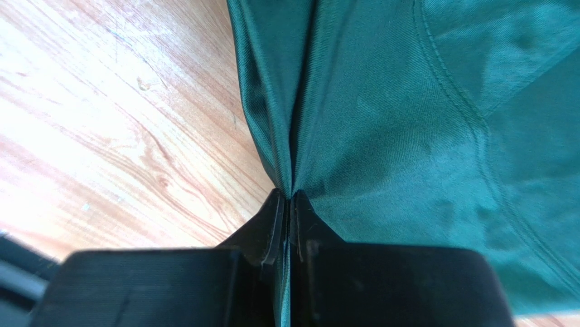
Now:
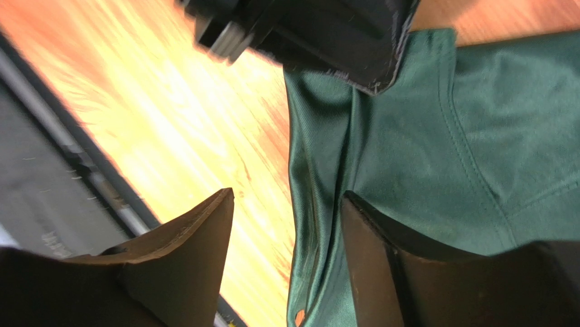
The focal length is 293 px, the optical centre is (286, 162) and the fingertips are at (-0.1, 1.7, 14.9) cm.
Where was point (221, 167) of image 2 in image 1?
[123, 153]
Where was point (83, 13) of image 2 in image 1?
out of view
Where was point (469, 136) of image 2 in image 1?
[437, 36]
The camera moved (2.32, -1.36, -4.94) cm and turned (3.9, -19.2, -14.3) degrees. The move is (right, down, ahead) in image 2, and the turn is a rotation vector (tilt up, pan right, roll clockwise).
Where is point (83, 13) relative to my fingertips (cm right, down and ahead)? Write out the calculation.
Match in image 1: out of view, so can't triangulate
Depth by eye ≈ 19.3 cm
Right of the camera ≈ -13.6 cm
Down from the camera ≈ -9.9 cm
From the fingertips = (right, down, depth) - fingertips = (-13.6, -9.9, 19.3) - (-0.1, 1.7, 14.9) = (-13.5, -11.6, 4.4) cm
Is that point where the fingertips would close? no
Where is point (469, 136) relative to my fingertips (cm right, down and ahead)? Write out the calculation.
Match in image 1: (437, 36)
Lens distortion: small
Without the rotation = (437, 36) rotated by (-3.9, 19.2, 14.3) degrees = (622, 91)
Parallax in x = 622 - 469 = 153 px
Pixels from centre = 622 - 286 = 336 px
Depth = (focal length × move right - pixels from centre × move ahead) / parallax = (293 × 2.32 - 336 × (-4.94)) / 153 = (679.76 - (-1659.84)) / 153 = 2339.6 / 153 = 15.3 cm
Right of the camera ≈ 9.7 cm
Down from the camera ≈ -1.4 cm
From the fingertips = (right, down, depth) - fingertips = (9.7, -1.4, 15.3) - (-0.1, 1.7, 14.9) = (9.8, -3.1, 0.4) cm
Is that point where the fingertips would close? no
